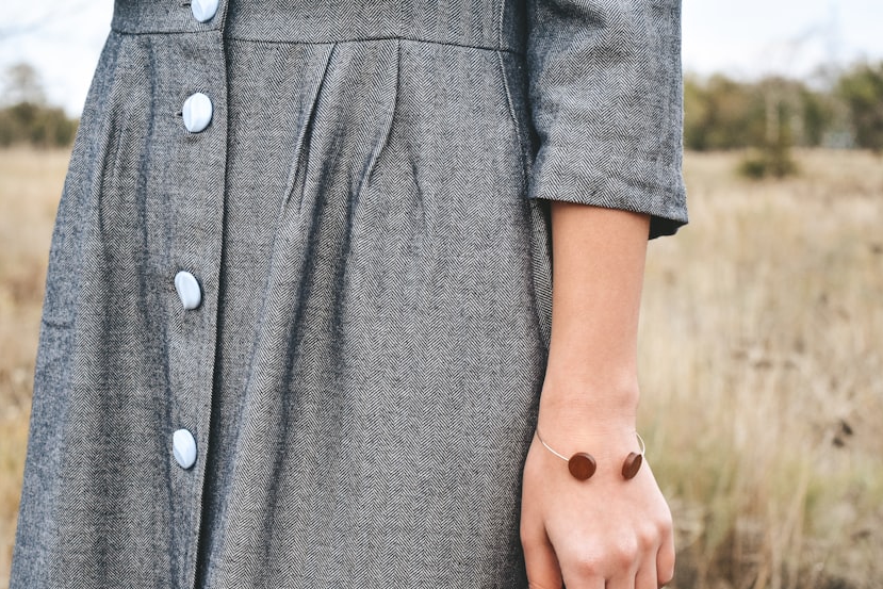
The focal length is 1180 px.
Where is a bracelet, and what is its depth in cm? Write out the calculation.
Position in the image: (589, 464)
Opposite edges: (543, 446), (642, 462)
Size in pixels = √((642 - 543)² + (462 - 446)²) = 100 px
Physical size ≈ 6.2 cm
Depth = focal length · physical size / size in pixels = 1180 · 6.2 / 100 = 73.2 cm
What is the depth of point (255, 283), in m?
0.794
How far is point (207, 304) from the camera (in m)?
0.792
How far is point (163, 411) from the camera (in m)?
0.844
